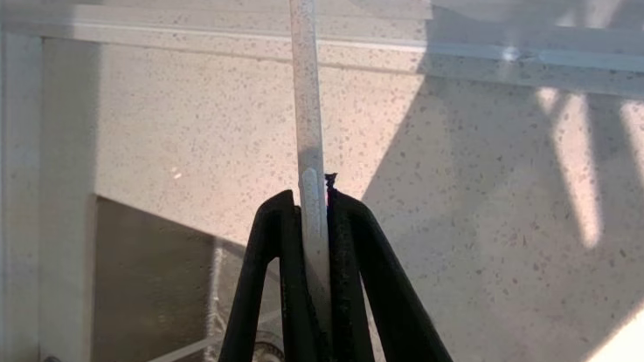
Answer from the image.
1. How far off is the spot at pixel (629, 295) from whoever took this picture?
33.9 centimetres
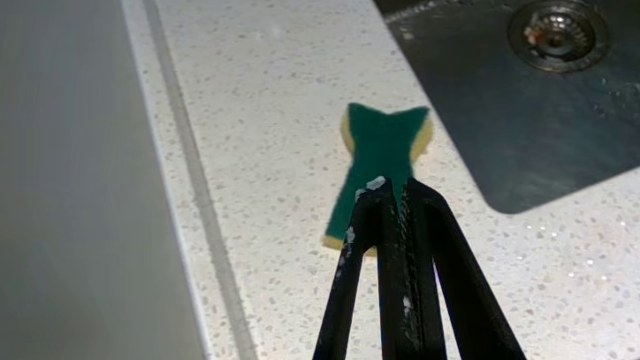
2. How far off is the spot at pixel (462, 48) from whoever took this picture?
70.3 centimetres
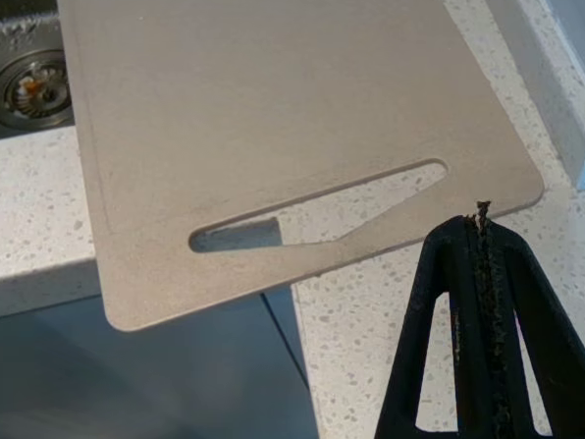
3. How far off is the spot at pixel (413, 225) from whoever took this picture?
34.6 centimetres
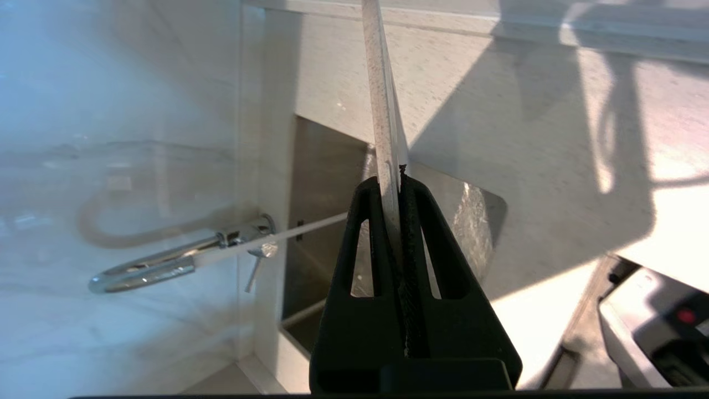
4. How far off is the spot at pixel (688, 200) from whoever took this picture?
29.0 centimetres
